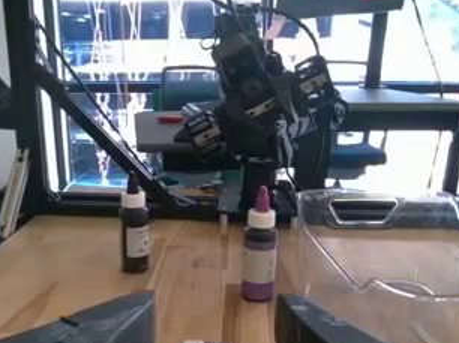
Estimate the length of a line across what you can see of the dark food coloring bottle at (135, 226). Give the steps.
Physical size: about 11.7 cm
Endpoints: (135, 174), (135, 271)
Size in the image = 271 - 174 = 97 px
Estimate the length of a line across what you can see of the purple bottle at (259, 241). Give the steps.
Physical size: about 12.1 cm
Endpoints: (256, 300), (263, 187)
Size in the image = sqrt((263 - 256)^2 + (300 - 187)^2) = 113 px
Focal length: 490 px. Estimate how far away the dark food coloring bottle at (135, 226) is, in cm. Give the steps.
Depth = focal length * physical size / size in the image = 490 * 11.7 / 97 = 59.1 cm
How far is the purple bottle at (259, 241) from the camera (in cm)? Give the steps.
Depth = focal length * physical size / size in the image = 490 * 12.1 / 113 = 52.5 cm
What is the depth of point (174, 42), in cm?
366.1
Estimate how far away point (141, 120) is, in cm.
124.3
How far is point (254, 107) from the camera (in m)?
0.579
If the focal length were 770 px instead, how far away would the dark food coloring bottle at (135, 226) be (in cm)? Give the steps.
Depth = focal length * physical size / size in the image = 770 * 11.7 / 97 = 92.9 cm
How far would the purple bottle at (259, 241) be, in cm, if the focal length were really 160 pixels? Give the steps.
Depth = focal length * physical size / size in the image = 160 * 12.1 / 113 = 17.1 cm
